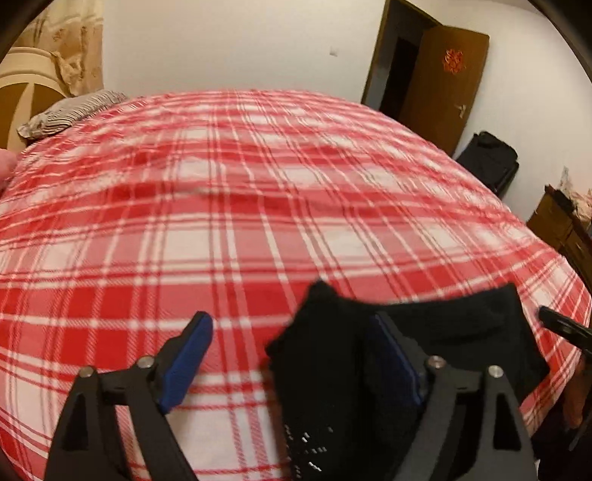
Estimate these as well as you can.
Input: Of the spot at pixel <201, 138> and the spot at pixel <184, 75>, which has the smaller depth? Tell me briefly.
Output: That would be the spot at pixel <201, 138>.
Input: At what distance from the camera does the spot at pixel <155, 352> appear? Use cm. Round it. Tell me briefly.
Output: It's about 12cm away.
Input: Depth reading at the spot at pixel <109, 243>? Use cm. Round it. Tell me briefly.
Output: The spot at pixel <109, 243> sits about 18cm away.
Input: How much more remote from the camera is the spot at pixel <414, 278> than the spot at pixel <237, 347>? Use cm. Round it. Tell me briefly.
Output: Roughly 9cm.
